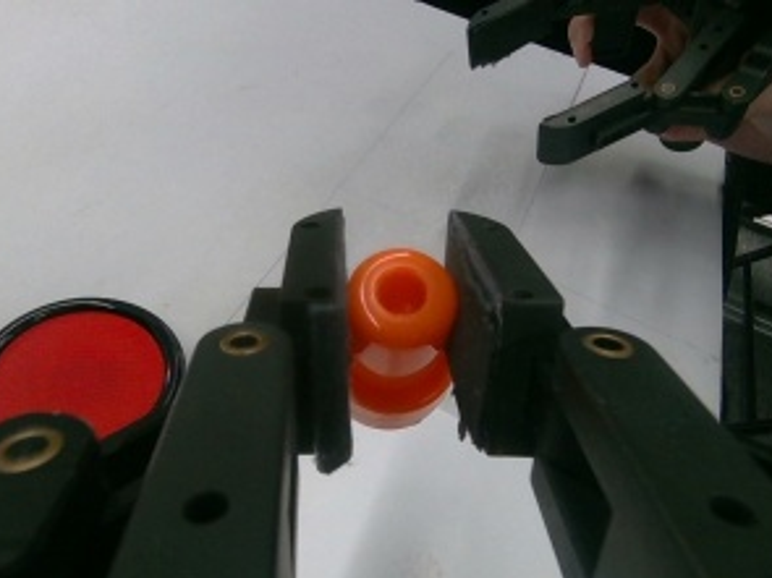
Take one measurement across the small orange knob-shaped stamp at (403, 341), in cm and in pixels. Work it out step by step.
Physical span ≈ 3.4 cm
Opposite edges: (403, 249), (403, 425)
Span in pixels = 425 − 249 = 176 px
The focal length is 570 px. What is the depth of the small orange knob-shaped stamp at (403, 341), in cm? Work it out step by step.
Distance from the camera = focal length × physical span / span in pixels = 570 × 3.4 / 176 = 11.0 cm
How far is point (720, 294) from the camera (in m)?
0.292
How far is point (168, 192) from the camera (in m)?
0.265
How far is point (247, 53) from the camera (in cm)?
35.4
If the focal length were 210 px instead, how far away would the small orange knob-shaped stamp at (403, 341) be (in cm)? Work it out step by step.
Distance from the camera = focal length × physical span / span in pixels = 210 × 3.4 / 176 = 4.1 cm
